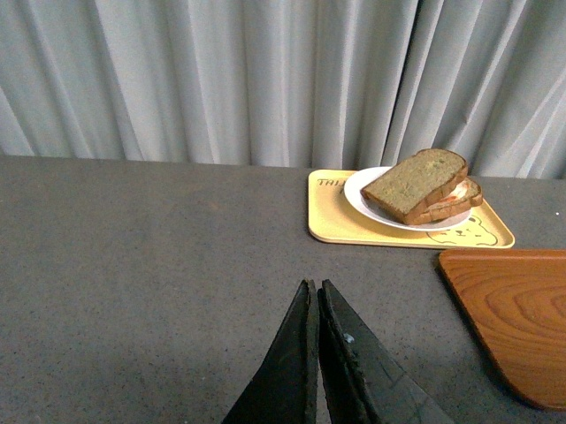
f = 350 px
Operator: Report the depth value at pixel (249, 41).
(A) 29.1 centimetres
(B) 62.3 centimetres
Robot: (B) 62.3 centimetres
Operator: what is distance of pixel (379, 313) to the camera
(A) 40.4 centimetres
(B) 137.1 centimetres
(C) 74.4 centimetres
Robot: (A) 40.4 centimetres
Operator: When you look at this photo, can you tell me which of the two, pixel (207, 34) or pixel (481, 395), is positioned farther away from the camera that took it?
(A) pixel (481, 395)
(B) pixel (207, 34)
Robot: (B) pixel (207, 34)
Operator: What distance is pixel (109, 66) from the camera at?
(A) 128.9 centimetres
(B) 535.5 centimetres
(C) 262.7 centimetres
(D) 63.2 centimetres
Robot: (D) 63.2 centimetres
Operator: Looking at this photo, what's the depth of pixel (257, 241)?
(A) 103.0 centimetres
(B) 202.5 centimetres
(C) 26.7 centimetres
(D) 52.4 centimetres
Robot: (D) 52.4 centimetres
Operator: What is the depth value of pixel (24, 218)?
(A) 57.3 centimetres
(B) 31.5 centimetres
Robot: (A) 57.3 centimetres
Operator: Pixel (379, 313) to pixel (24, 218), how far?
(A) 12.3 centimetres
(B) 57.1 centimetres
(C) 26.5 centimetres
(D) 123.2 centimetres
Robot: (B) 57.1 centimetres
